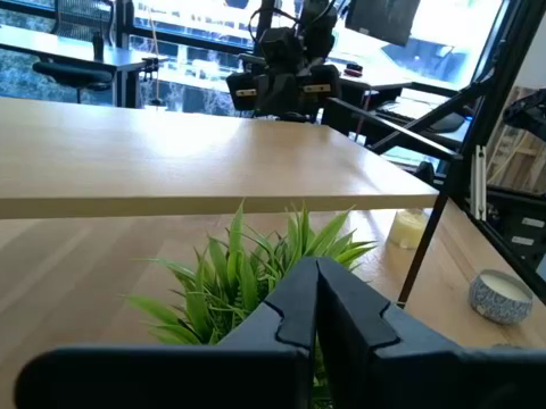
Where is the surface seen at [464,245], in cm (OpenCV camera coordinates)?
(29.7, 6.4, 56.3)

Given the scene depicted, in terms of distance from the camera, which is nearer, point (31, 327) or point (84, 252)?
point (31, 327)

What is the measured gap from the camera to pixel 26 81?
3.324 m

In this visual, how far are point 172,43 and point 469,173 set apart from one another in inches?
128.15

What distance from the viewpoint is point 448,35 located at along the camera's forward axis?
3225 millimetres

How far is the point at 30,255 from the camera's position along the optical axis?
364 mm

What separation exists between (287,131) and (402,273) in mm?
226

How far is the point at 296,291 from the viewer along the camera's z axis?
0.080 m

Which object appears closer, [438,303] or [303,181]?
[303,181]

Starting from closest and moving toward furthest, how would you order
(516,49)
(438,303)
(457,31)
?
(438,303) < (516,49) < (457,31)

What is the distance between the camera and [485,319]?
39.9 cm

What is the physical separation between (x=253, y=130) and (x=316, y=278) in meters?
0.319

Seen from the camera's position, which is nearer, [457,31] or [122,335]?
[122,335]

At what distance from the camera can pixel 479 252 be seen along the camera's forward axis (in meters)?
0.552

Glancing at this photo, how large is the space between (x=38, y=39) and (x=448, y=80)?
3311mm

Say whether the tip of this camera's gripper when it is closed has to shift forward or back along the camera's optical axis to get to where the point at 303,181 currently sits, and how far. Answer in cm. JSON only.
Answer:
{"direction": "forward", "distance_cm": 16.4}

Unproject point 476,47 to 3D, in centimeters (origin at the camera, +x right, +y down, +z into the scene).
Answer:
(181.9, -141.1, 325.6)

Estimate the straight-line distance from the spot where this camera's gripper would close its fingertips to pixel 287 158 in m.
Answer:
0.216

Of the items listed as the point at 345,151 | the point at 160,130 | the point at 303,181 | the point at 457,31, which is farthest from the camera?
the point at 457,31

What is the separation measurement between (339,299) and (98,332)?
0.919 ft

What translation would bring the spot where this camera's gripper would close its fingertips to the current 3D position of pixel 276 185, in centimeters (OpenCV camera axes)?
(-0.9, -3.3, 14.8)

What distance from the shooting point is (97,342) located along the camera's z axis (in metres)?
0.284

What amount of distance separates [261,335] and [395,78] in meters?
1.485

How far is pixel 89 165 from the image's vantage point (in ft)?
0.760

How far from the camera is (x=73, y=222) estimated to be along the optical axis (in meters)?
0.429

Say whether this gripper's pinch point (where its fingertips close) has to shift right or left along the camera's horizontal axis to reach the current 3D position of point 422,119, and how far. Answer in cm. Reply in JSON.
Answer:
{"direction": "right", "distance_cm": 27.9}

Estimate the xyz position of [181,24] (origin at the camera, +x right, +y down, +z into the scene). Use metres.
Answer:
(-0.815, -1.605, 3.292)
